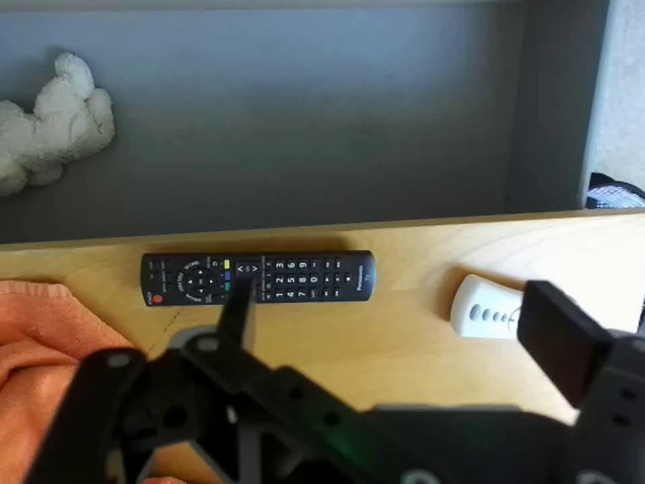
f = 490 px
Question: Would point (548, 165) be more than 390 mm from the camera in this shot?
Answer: Yes.

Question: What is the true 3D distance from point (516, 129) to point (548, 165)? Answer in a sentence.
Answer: My estimate is 89 mm.

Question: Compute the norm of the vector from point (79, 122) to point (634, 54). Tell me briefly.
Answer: Just about 1076 mm.

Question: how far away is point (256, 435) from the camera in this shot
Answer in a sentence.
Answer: Its depth is about 95 mm.

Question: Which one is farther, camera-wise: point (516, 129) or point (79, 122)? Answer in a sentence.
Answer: The farther one is point (516, 129).

